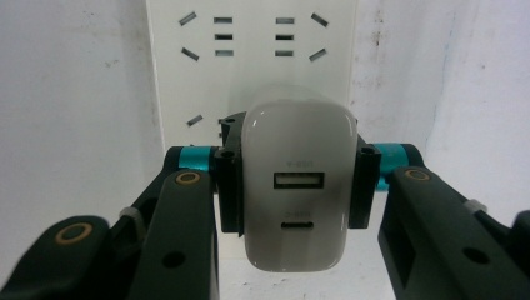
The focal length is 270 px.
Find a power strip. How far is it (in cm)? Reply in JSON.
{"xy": [234, 46], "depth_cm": 11.3}
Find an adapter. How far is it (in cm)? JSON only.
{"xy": [299, 135], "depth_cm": 7.7}
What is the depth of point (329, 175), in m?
0.081
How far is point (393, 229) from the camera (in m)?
0.075
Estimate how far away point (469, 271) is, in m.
0.047
